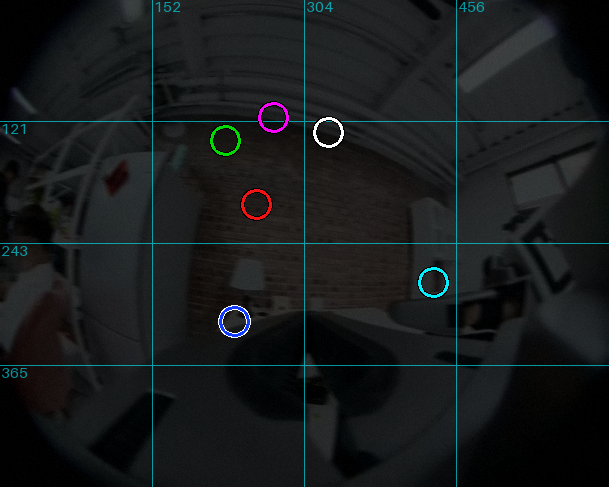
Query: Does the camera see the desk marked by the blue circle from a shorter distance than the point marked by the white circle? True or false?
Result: True.
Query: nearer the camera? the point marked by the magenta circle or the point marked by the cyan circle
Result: The point marked by the magenta circle.
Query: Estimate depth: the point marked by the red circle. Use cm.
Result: 102.1 cm.
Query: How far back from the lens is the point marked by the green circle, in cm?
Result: 98.6 cm.
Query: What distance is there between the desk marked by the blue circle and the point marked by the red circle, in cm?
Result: 78.8 cm.
